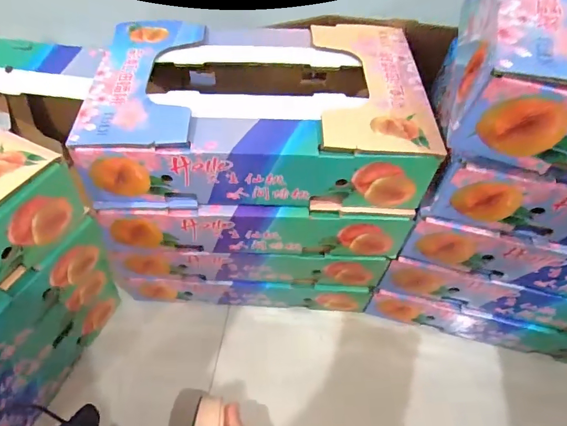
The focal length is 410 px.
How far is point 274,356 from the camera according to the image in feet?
2.24

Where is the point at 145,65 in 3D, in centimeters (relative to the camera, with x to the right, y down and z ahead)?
(-17.3, -18.4, 50.7)

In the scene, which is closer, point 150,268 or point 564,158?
point 564,158

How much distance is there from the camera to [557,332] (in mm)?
650

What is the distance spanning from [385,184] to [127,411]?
0.50m

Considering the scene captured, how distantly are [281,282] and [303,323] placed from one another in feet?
0.35

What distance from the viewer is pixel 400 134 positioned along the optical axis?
45.6cm

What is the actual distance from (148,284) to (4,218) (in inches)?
12.00

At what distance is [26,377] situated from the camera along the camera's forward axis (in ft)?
1.67

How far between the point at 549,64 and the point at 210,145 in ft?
1.00

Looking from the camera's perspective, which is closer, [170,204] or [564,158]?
[564,158]

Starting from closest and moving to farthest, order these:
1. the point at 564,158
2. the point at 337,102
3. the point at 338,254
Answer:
the point at 564,158, the point at 337,102, the point at 338,254

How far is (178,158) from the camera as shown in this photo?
1.440ft

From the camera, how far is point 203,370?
682mm

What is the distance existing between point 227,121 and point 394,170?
0.631 feet

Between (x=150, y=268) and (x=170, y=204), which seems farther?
(x=150, y=268)

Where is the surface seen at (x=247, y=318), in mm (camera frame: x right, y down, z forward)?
(-62, 181, 707)

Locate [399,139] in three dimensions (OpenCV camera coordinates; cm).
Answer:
(12.2, -7.8, 45.1)

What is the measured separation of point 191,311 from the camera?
0.73 meters

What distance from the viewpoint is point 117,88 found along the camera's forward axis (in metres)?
0.48

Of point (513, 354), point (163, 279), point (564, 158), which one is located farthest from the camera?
point (513, 354)

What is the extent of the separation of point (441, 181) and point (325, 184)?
0.13 m

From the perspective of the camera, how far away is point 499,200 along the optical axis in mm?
465
